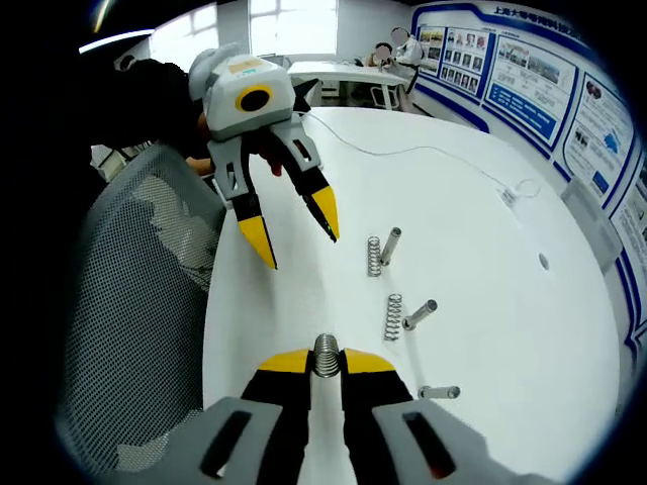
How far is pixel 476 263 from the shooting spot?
26.5cm

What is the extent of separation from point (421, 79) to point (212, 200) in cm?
438.2

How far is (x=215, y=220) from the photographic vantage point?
12.12 inches

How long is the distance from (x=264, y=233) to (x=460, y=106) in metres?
3.401

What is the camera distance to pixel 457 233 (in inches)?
11.68

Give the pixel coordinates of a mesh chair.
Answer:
(142, 284)

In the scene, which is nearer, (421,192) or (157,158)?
(157,158)

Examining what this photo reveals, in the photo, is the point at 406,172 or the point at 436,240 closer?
the point at 436,240

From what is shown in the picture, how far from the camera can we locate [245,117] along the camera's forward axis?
0.460 feet

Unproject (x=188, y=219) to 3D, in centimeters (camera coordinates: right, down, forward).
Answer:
(-20.1, -4.3, 26.0)

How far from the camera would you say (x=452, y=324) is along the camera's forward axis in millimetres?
213

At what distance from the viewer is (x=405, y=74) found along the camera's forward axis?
5.443 feet

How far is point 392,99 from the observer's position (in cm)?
187.8

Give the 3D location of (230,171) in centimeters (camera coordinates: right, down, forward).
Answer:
(-8.3, -6.8, 16.2)

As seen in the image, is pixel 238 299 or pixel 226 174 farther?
pixel 238 299

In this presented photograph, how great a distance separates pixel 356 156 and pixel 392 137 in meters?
0.165

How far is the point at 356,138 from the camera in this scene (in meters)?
0.468

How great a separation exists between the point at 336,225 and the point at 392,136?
448 mm
